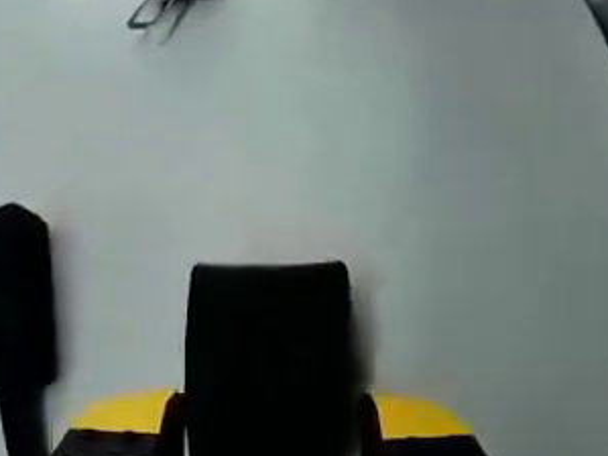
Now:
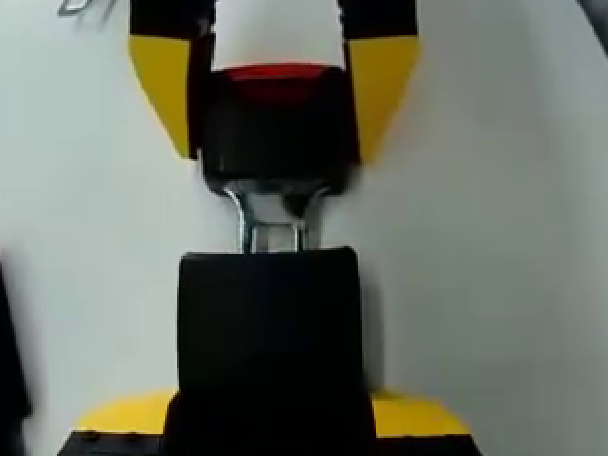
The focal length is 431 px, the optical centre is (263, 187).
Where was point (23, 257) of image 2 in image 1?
[72, 237]
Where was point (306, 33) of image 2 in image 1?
[353, 66]
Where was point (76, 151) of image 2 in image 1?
[132, 151]
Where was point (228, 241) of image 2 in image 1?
[261, 246]
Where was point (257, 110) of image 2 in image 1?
moved
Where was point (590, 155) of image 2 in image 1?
out of view
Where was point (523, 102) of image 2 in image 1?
[549, 147]
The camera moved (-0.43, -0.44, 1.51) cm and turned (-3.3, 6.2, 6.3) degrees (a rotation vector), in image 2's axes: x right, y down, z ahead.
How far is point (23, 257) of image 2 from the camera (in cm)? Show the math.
Match in image 1: (72, 237)
Lens distortion: too large to triangulate
Estimated depth ≈ 15.2 cm
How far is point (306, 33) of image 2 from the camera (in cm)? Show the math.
Match in image 1: (353, 66)
Lens distortion: too large to triangulate
Estimated depth ≈ 18.0 cm
